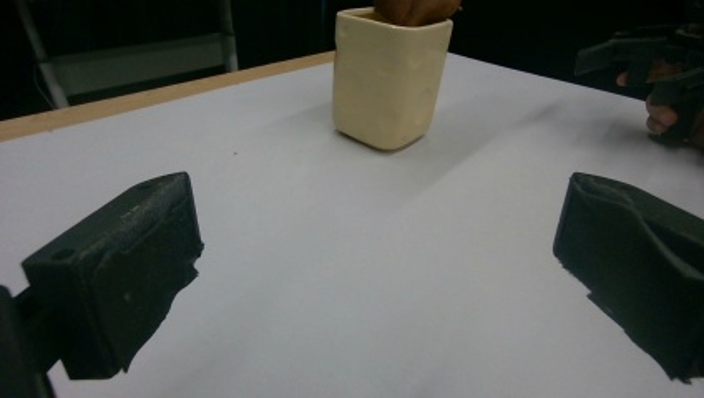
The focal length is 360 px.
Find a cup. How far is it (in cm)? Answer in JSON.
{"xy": [391, 77], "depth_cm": 29.3}
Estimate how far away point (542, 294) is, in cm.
21.6
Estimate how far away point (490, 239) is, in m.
0.254
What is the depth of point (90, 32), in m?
1.572
